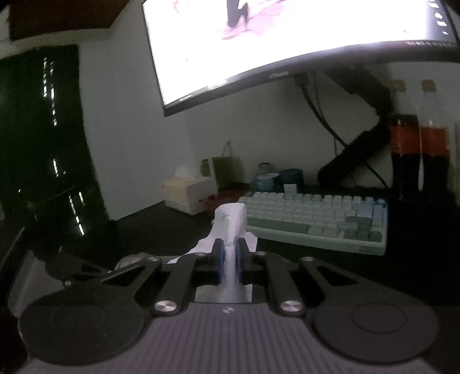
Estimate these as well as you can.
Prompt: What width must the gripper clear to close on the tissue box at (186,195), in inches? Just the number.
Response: 3.5

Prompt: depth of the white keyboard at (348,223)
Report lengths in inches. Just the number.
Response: 11.1

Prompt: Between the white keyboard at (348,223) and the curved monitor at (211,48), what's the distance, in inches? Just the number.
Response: 15.0

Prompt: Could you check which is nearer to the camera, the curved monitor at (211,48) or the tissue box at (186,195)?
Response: curved monitor

